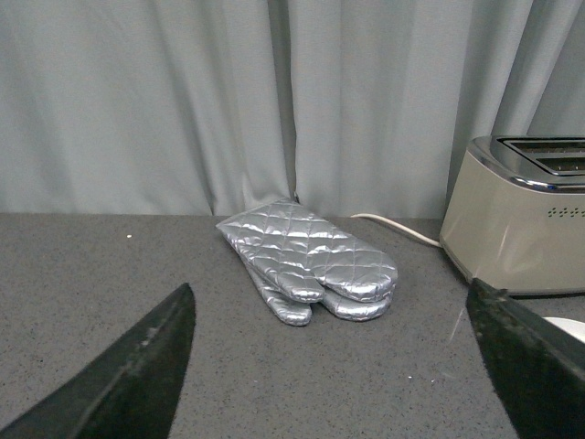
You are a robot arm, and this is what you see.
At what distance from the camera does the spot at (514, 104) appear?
I'd estimate 56.0 centimeters.
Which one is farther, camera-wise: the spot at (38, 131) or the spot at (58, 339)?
The spot at (38, 131) is the more distant one.
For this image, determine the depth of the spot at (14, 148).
Its depth is about 59.5 centimeters.
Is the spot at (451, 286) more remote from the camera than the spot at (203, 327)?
Yes.
